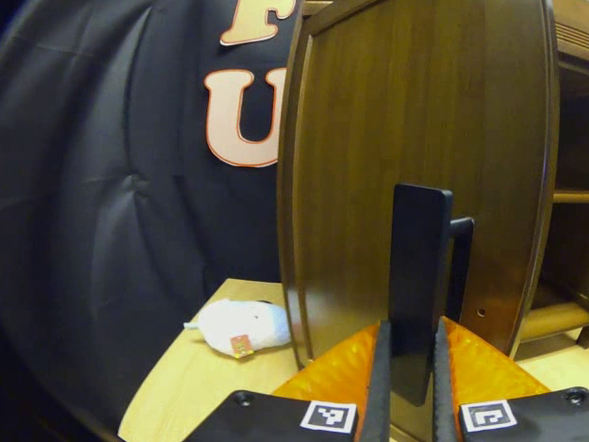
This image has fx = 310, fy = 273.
Please report the distance between the lens and point (155, 187). Give it in mm. No need to be exact. Digits only.
900
Tell me if point (442, 127) is farther away than point (205, 155).
No.
does point (511, 6) sit closer to the lens than point (292, 263) does
Yes.
Say the depth of point (327, 338). Give it in mm. No need to be exact. Digits only.
339
camera to point (375, 109) distance pls
Give it in mm. No need to be exact. Digits only.
202
